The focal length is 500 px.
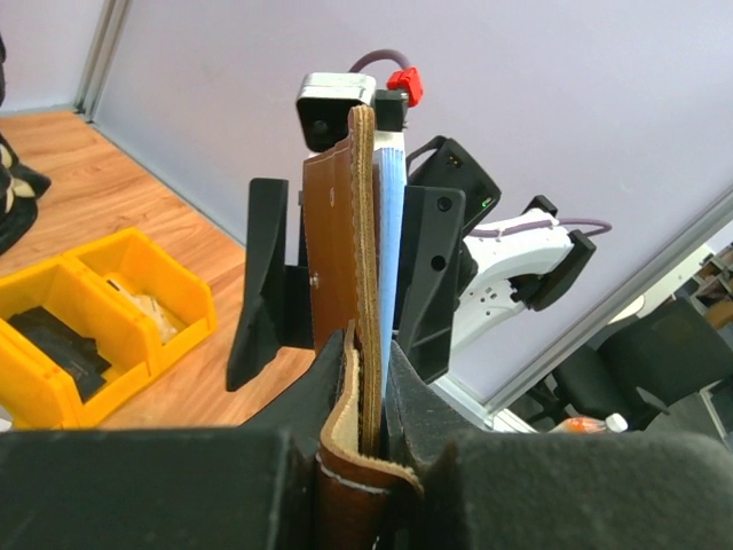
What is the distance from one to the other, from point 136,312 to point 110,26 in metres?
0.62

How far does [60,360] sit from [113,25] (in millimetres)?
667

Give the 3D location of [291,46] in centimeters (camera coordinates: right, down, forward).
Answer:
(-12.8, -39.2, 85.1)

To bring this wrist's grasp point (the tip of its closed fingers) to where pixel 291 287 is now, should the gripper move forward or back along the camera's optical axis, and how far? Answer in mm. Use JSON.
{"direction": "forward", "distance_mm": 143}

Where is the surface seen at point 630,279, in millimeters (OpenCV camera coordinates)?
(445, 7, 824)

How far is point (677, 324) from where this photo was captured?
8.154 feet

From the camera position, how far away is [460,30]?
0.76 m

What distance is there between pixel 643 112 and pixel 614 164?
83mm

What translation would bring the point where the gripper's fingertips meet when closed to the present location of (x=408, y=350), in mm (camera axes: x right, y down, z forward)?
(19, 15, 81)

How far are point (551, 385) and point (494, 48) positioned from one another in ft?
7.47

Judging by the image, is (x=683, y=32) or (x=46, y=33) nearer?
(x=683, y=32)

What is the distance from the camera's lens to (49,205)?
0.74 meters

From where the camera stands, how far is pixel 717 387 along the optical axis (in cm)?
465.7

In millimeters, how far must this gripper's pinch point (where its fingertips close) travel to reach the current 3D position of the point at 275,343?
133

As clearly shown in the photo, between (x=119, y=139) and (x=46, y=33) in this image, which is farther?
(x=119, y=139)

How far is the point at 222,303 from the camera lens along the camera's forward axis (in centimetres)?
80.0

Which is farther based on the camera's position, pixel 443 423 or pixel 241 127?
pixel 241 127

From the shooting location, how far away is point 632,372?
244.6 cm

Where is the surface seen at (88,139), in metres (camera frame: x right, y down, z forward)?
(-0.505, -0.247, 0.901)

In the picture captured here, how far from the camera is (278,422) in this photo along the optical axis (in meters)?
0.08

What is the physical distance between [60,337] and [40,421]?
0.12m

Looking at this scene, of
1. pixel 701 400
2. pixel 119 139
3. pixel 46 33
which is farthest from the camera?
pixel 701 400

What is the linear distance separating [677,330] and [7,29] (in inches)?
110.23

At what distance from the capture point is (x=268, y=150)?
3.074 feet

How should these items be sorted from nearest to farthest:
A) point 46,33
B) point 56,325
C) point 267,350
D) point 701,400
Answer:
point 267,350 → point 56,325 → point 46,33 → point 701,400

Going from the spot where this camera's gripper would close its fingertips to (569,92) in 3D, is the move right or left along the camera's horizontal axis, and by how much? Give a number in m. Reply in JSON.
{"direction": "right", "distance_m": 0.310}

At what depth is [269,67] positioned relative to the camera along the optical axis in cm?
87.5
